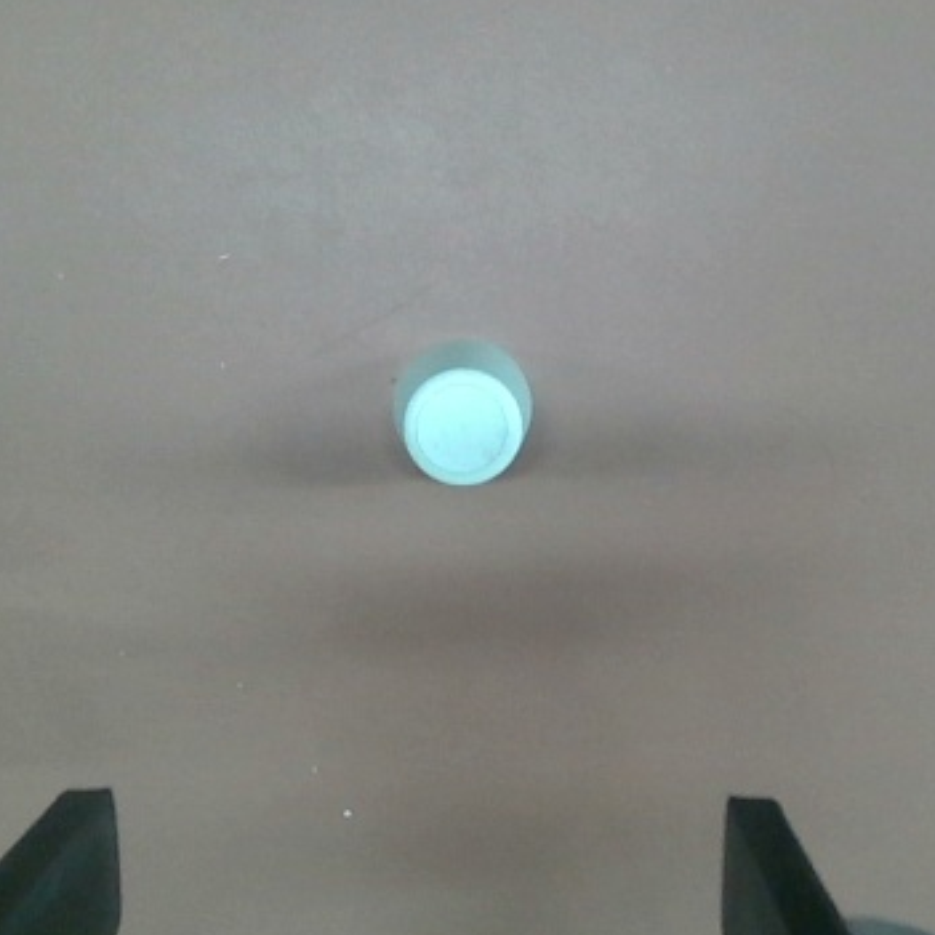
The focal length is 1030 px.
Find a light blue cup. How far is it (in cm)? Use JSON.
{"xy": [459, 403], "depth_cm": 48.5}
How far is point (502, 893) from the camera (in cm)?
61.2
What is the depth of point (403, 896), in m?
0.61
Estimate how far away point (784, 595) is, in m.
0.59
